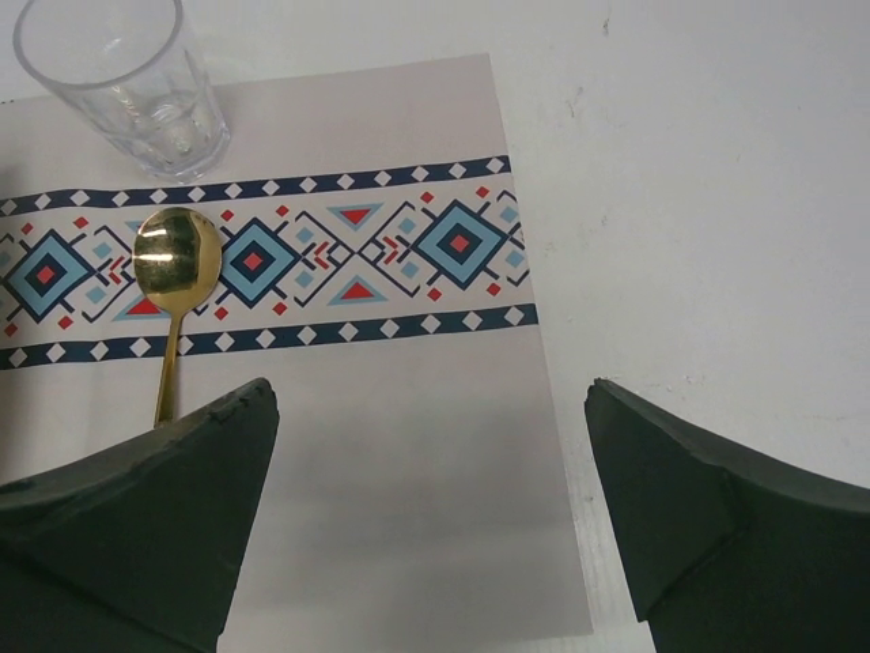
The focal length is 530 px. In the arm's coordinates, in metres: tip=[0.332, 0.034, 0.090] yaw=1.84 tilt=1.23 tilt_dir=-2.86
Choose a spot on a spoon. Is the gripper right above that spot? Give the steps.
Spoon: pixel (177, 248)
Going straight down, the gripper lands at: (438, 433)
Error right in the image ≈ -0.112 m
Error up in the image ≈ 0.075 m
Image right, in the arm's axes = (cos(yaw), sin(yaw)) = (cos(1.84), sin(1.84)) = (-0.266, 0.964)
Image up, in the arm's axes = (-sin(yaw), cos(yaw)) = (-0.964, -0.266)
Move = error right × image right + error up × image up = -0.112 × (-0.266, 0.964) + 0.075 × (-0.964, -0.266) = (-0.043, -0.128) m
Goal = tip + move = (0.332, 0.034) + (-0.043, -0.128) = (0.289, -0.094) m
Length of the move = √((-0.043)² + (-0.128)²) = 0.135 m
Lined up (within 0.02 m)? 0.135 ≥ 0.02, so no
